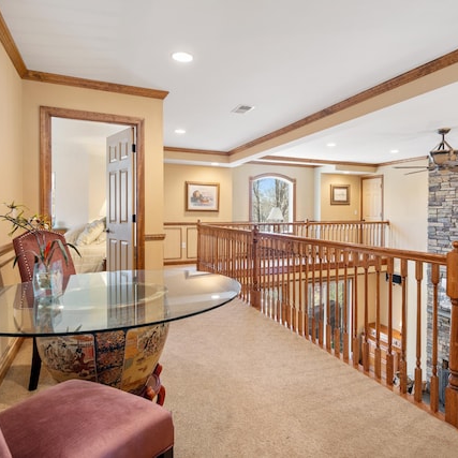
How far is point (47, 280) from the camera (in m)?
1.878
